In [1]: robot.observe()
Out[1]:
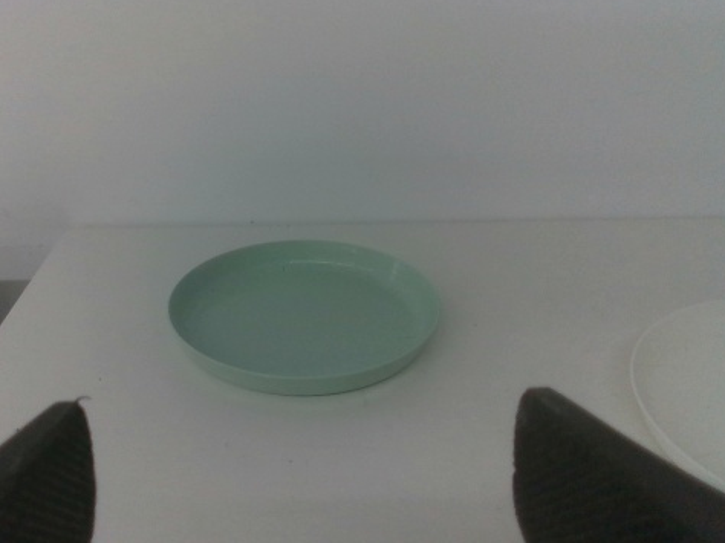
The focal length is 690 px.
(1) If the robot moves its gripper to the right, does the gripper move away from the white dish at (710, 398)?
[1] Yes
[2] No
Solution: [2] No
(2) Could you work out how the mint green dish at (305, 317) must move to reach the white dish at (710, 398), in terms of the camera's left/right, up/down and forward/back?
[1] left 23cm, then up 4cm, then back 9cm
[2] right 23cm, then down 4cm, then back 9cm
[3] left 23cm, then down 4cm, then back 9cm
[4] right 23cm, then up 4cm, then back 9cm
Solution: [2] right 23cm, then down 4cm, then back 9cm
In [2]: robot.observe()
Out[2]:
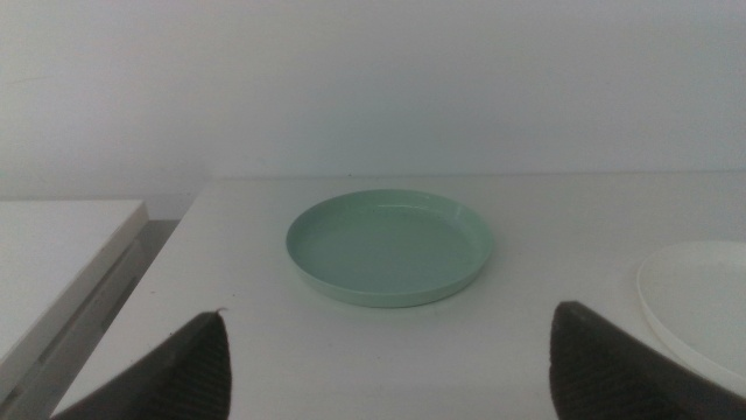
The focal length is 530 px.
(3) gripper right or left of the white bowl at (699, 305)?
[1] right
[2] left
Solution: [2] left
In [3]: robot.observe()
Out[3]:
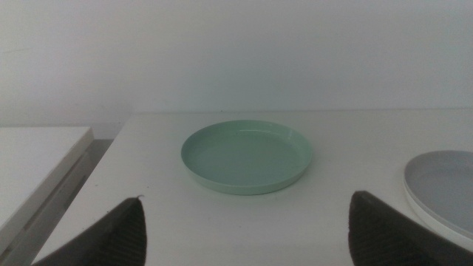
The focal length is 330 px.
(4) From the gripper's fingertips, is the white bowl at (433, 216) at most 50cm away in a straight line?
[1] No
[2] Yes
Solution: [2] Yes
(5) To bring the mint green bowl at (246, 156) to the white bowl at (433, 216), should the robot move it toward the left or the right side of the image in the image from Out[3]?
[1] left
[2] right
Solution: [2] right
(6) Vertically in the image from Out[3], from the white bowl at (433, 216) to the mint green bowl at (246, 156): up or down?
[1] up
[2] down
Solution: [1] up
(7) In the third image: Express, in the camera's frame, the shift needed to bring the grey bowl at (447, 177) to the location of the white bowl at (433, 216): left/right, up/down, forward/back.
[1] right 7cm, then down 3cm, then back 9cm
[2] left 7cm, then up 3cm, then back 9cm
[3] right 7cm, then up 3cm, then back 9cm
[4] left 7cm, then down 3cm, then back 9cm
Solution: [4] left 7cm, then down 3cm, then back 9cm
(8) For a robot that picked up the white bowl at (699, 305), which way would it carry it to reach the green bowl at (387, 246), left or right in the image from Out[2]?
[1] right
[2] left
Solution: [2] left
